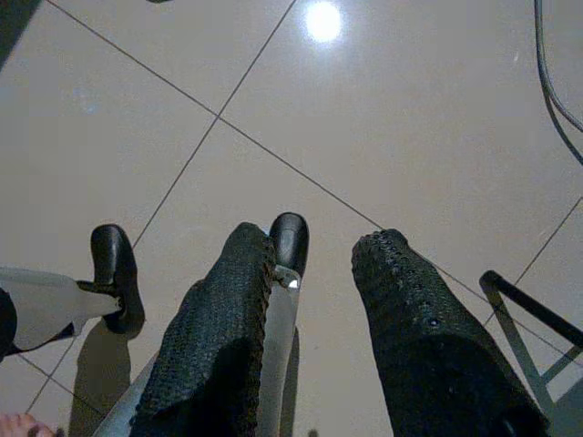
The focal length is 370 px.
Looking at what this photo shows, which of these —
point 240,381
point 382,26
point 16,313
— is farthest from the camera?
point 382,26

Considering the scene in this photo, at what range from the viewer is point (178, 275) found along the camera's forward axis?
65.2 cm

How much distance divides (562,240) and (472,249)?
0.15 m

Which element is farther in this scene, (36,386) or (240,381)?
(36,386)

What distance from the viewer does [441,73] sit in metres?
0.62

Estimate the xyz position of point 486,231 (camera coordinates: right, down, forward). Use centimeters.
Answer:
(33.5, 3.1, 62.9)

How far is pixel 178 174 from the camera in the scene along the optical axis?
0.65 metres

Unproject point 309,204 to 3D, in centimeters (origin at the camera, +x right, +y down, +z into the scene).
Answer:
(2.8, -1.7, 64.4)

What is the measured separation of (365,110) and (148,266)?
0.47 meters

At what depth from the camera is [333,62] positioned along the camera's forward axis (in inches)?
24.76

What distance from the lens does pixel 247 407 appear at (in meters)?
0.06

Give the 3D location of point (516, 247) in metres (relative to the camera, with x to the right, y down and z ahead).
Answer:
(0.386, 0.058, 0.626)

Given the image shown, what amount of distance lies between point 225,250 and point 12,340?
38.3 cm

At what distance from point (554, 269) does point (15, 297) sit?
0.77 metres

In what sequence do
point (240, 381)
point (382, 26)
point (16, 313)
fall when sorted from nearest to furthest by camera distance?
point (240, 381) → point (16, 313) → point (382, 26)

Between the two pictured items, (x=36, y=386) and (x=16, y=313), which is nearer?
(x=16, y=313)

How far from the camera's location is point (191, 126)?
25.57 inches

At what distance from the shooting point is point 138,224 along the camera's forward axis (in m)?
0.66

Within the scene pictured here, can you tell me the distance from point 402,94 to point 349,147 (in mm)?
129

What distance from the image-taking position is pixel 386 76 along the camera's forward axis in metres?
0.63

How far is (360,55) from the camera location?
0.63 meters

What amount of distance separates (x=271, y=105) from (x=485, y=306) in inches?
19.96

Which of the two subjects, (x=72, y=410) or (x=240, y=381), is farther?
(x=72, y=410)
